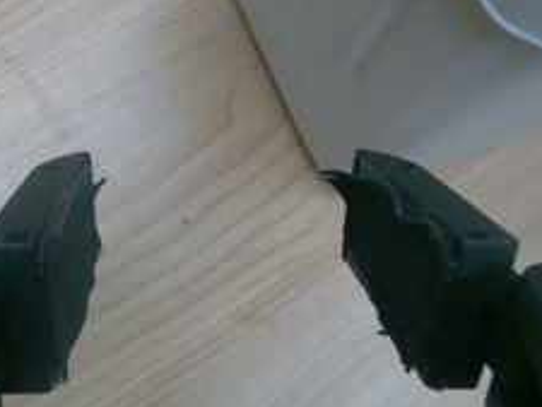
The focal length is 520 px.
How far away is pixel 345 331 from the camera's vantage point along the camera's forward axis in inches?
8.27

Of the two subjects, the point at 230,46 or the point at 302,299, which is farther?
the point at 230,46

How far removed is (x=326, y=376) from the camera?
203 mm

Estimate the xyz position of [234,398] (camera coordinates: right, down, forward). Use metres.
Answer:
(-0.014, 0.072, 0.192)

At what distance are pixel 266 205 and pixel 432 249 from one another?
5.24 inches

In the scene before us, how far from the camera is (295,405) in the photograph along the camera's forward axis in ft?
0.647

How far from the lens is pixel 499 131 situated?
0.660ft

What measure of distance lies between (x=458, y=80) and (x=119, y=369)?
14.3 cm

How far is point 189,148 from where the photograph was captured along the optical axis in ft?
0.702

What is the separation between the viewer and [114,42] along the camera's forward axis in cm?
21.9

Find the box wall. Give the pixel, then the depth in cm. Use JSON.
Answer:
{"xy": [352, 49], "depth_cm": 16.1}

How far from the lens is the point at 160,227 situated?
20.2 centimetres

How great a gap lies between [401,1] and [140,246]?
0.403 ft

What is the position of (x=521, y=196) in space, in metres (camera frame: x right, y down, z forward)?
(0.108, -0.003, 0.248)

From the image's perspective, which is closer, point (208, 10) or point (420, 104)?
point (420, 104)

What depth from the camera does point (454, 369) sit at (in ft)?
0.293

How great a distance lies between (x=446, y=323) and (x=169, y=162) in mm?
146

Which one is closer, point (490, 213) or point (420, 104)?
point (420, 104)
